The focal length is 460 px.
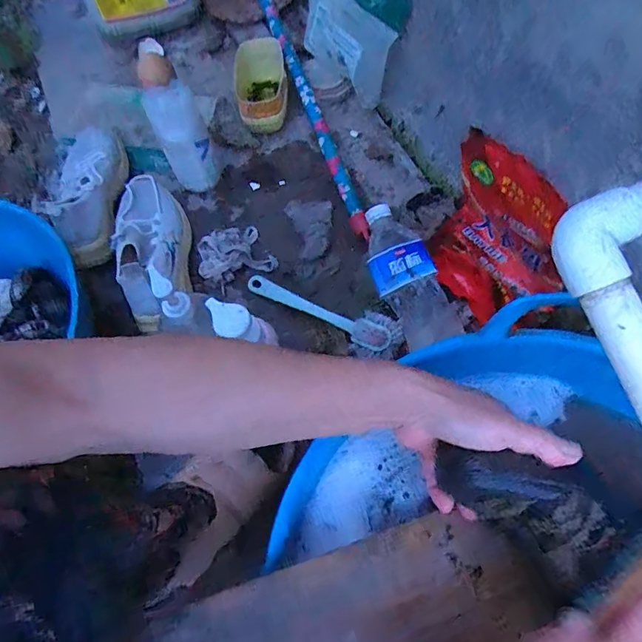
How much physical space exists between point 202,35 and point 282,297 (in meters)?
0.51

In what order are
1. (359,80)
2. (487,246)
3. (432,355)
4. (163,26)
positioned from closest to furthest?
(432,355) < (487,246) < (359,80) < (163,26)

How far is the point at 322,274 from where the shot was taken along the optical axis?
0.63 m

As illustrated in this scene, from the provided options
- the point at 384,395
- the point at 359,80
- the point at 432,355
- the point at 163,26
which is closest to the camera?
the point at 384,395

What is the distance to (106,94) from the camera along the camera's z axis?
0.76 metres

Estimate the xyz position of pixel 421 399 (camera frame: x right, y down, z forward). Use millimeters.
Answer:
(64, 50, 294)

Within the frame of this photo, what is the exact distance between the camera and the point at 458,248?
568 millimetres

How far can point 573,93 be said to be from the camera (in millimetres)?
424

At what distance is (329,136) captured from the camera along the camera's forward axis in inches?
27.07

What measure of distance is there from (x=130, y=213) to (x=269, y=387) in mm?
461

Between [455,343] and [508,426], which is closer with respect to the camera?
[508,426]

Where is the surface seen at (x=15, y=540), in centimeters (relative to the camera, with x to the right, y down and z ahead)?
(-11.9, 8.5, 18.0)

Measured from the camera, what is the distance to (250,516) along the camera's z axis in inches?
18.80

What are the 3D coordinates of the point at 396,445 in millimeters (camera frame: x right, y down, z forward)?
(66, 109, 405)

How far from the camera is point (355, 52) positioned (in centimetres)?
69.7

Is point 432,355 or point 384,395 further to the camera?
point 432,355

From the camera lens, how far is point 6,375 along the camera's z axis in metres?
0.21

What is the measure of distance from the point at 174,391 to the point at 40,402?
0.06 meters

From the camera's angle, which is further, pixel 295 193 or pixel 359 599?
pixel 295 193

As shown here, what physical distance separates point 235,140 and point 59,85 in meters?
0.37

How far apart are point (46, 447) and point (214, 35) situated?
0.79m

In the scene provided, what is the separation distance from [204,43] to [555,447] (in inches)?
32.62

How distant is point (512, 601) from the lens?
340 mm
